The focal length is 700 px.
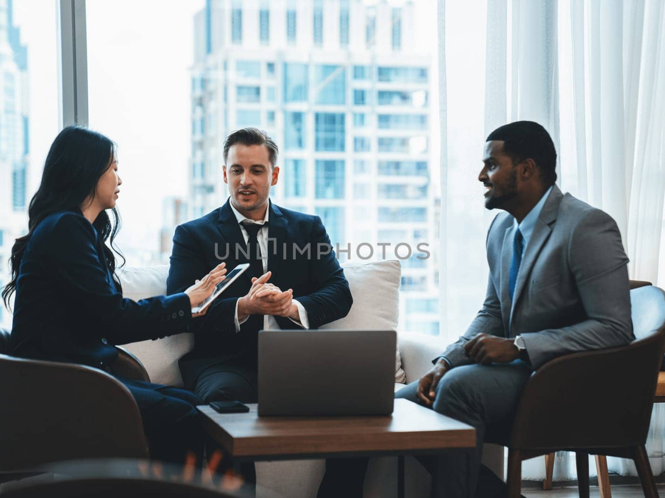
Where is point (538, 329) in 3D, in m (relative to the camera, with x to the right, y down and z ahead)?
(0.64, 0.25, 2.19)

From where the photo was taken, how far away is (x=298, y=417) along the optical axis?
5.88 ft

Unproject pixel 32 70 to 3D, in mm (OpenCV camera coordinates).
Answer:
(-1322, -788, 3054)

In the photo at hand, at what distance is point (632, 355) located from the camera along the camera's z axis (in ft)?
6.57

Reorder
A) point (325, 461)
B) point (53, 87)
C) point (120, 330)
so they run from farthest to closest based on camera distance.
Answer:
point (53, 87) > point (325, 461) > point (120, 330)

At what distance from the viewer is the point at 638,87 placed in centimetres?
325

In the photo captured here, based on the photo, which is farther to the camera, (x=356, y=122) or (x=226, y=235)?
(x=356, y=122)

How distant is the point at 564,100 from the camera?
3251mm

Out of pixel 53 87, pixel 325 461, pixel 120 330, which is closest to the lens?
pixel 120 330

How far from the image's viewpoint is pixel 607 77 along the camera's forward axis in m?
3.23

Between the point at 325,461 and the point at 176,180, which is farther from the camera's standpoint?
the point at 176,180

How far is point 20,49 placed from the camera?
9.98 feet

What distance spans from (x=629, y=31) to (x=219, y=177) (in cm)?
202

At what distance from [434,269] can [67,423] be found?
2.08 metres

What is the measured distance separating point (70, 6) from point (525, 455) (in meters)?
2.62

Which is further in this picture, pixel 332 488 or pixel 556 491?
pixel 556 491

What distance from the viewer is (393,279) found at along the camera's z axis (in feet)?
9.58

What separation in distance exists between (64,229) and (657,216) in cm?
262

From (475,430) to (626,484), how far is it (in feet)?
5.85

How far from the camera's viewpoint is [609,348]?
2002mm

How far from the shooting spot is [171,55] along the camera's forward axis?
3.26 meters

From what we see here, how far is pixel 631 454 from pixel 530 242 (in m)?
0.70

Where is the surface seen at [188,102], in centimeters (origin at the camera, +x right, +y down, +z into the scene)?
(-68, -69, 327)
